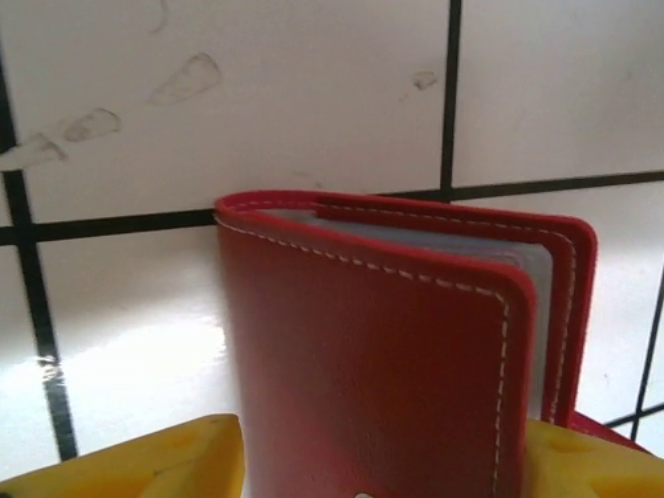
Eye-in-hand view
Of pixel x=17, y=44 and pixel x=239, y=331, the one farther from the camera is pixel x=239, y=331.
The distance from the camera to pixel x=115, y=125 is 109 mm.
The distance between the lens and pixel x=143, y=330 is 123 mm.
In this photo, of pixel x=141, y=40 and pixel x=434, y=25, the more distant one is pixel x=434, y=25.
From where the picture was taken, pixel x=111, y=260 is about 116 mm away.
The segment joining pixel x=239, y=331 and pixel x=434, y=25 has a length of 87 mm.
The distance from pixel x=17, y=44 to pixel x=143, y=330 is 63 mm.
